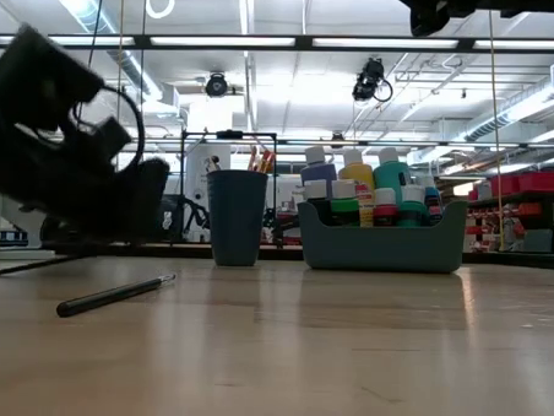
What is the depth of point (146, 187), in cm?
32.3
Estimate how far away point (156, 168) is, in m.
0.334
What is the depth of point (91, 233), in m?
0.395
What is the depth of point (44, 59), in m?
0.291
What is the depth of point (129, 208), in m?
0.313
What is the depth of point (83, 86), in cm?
31.9
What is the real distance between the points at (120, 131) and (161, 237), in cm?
11.9
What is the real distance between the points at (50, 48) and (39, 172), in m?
0.098
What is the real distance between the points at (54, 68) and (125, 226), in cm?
13.0
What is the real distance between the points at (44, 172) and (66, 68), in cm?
8.7
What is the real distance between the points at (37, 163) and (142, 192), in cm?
9.1
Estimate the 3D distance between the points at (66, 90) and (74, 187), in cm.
8.3
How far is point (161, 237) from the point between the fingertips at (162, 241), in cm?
0.9
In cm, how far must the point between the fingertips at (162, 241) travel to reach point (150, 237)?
2.6
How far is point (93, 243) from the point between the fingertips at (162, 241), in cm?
7.4
